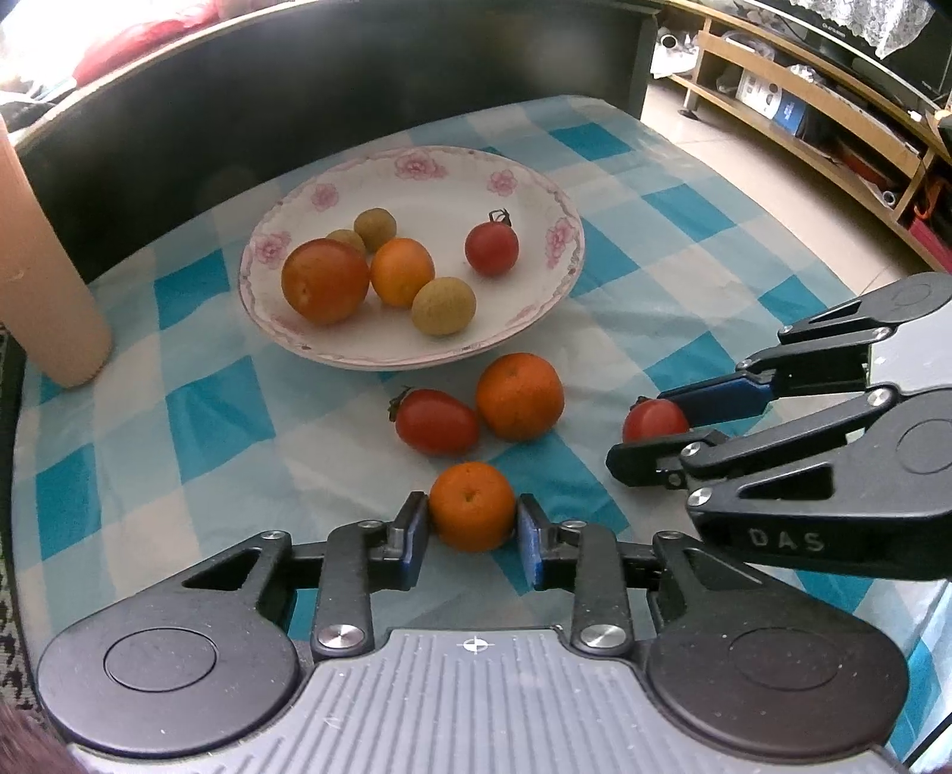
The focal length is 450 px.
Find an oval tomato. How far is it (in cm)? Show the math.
Location: (436, 421)
Edge pixels: (391, 403), (477, 442)
Span in pixels = sqrt((477 - 391)^2 + (442 - 403)^2) = 94 px
Real span ≈ 3.9 cm
Depth = focal length * real span / span in pixels = 450 * 3.9 / 94 = 18.7 cm
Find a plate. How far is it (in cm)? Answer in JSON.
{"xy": [417, 173], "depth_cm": 26.7}
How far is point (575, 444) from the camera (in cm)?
19.0
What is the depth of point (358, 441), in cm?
19.1
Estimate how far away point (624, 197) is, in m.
0.29
